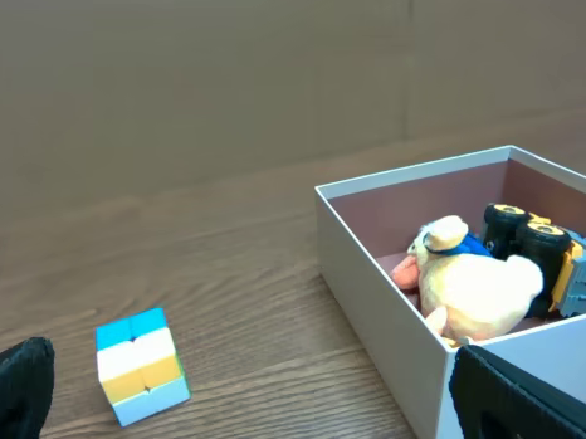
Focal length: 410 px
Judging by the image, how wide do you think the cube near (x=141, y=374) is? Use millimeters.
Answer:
about 49 millimeters
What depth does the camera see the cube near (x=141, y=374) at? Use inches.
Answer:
about 10.2 inches
